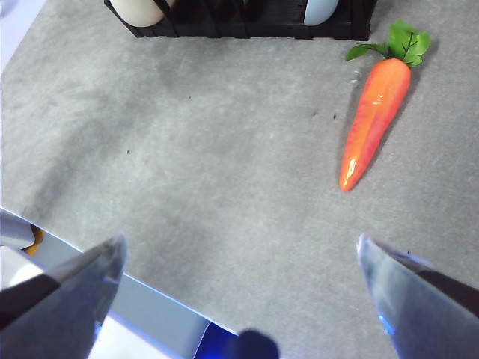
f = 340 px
<question>Move the jaws to point at the carrot seen at <374, 120>: how far each way, in mm? No need to be exact.</question>
<answer>Approximately 128 mm right and 5 mm up.</answer>
<question>How far past the fingertips, in the pointing direction, is the carrot seen at <374, 120>, in mm? No need to be exact.</question>
<answer>216 mm ahead.</answer>
